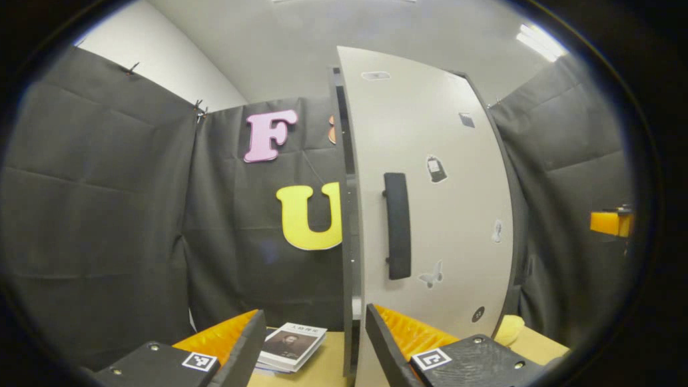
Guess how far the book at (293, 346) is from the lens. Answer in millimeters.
517mm
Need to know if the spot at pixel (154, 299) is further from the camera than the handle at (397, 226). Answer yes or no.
Yes
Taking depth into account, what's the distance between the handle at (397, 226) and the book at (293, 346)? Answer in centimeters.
58.6cm
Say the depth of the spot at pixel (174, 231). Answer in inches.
31.2in
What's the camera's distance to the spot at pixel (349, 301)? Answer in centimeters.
37.0cm
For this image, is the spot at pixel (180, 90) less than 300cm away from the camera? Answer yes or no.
Yes
